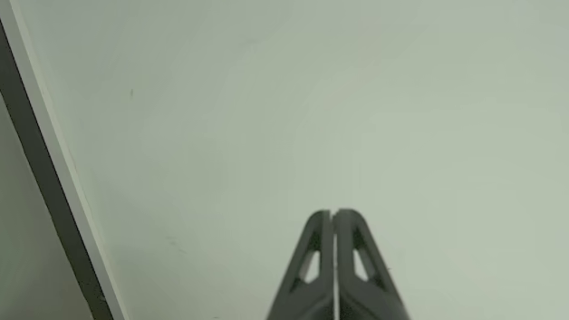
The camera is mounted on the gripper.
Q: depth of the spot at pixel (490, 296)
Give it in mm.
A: Around 799 mm.
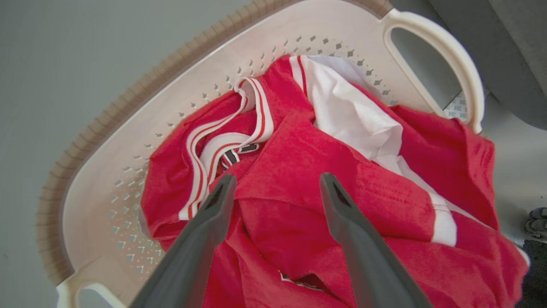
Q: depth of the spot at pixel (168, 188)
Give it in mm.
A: Around 191 mm.
